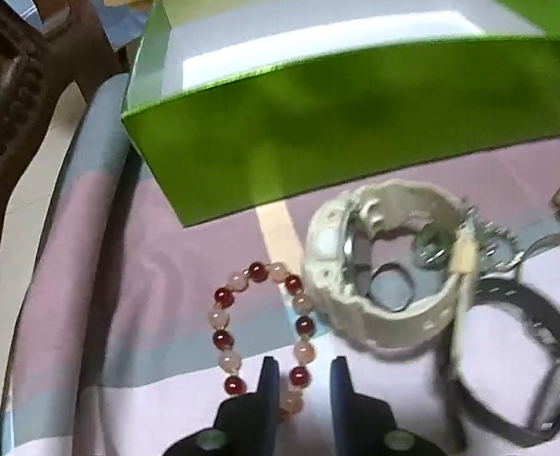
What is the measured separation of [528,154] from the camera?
18.3 cm

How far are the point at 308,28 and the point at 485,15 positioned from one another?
0.16m

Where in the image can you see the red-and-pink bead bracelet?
[261, 329]

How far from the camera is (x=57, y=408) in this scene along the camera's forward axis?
0.10m

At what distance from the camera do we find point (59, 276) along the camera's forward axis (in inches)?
5.40

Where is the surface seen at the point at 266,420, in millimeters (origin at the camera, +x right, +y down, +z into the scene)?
(-4, 44, 80)

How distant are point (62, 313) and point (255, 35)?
275 mm

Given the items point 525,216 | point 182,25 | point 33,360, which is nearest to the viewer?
point 33,360

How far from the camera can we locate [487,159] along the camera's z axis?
0.604 feet

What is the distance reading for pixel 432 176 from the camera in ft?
0.60

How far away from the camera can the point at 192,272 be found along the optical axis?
0.557 feet

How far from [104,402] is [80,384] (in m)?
0.01

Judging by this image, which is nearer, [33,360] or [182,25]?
[33,360]

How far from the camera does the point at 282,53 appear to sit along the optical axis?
0.28m

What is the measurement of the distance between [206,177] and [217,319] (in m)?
0.06

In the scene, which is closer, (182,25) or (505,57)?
(505,57)

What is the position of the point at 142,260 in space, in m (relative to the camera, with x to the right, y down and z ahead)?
(-0.068, 0.015, 0.178)

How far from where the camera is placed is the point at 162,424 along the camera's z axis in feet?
0.42
